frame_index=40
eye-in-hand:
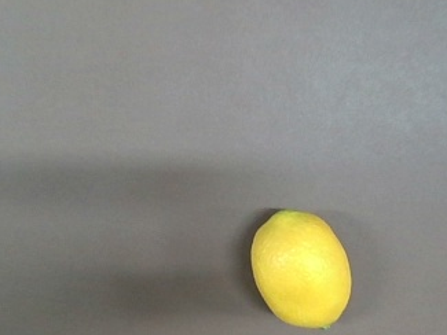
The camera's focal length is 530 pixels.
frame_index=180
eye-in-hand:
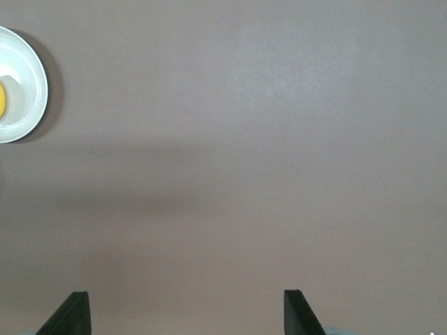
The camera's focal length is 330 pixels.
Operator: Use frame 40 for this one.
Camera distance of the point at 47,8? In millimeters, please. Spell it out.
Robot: Three hundred eighty-six millimetres.
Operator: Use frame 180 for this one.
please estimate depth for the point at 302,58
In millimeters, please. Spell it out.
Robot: Five hundred sixty-three millimetres.
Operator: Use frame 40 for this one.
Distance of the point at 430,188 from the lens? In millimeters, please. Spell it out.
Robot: Three hundred sixty-nine millimetres.
